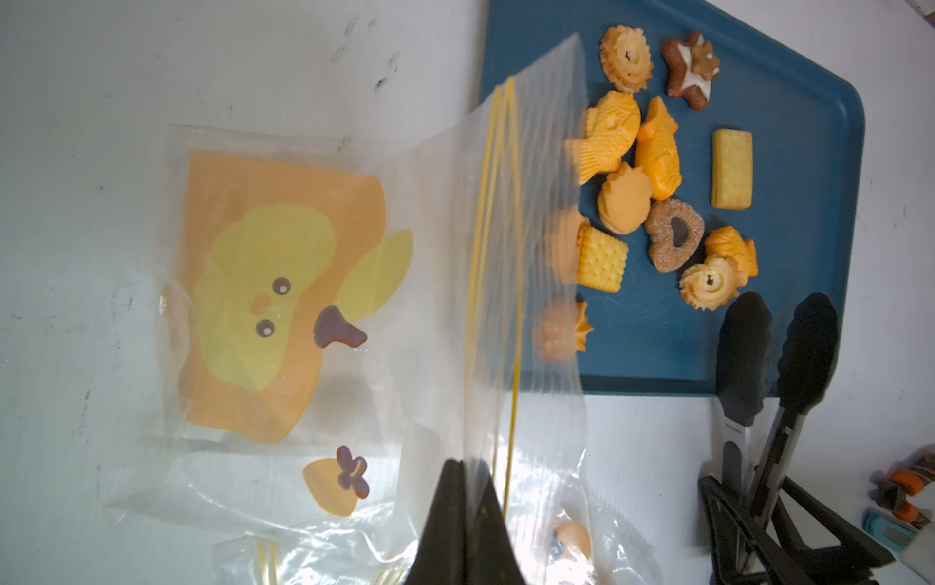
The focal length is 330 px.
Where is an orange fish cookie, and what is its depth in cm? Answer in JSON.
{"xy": [657, 151], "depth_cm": 21.7}
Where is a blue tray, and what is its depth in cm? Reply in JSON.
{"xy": [780, 98], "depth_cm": 27.6}
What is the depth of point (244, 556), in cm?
17.0
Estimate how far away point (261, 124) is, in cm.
16.3
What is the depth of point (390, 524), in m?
0.181
